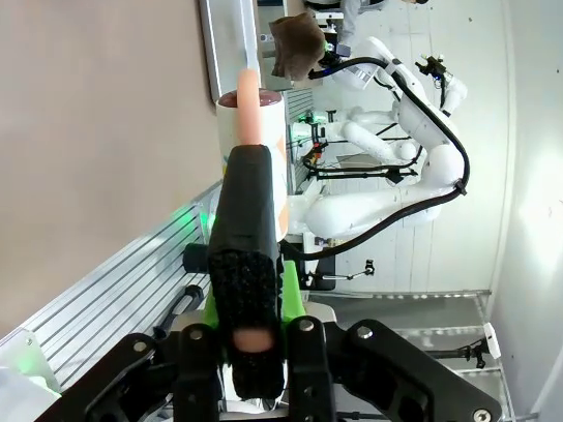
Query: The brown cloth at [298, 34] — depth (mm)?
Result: 798 millimetres
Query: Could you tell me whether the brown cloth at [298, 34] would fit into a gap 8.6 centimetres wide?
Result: No
